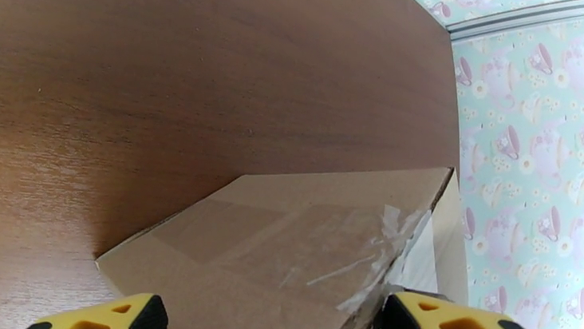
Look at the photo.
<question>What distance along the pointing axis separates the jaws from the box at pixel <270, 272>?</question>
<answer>0.8in</answer>
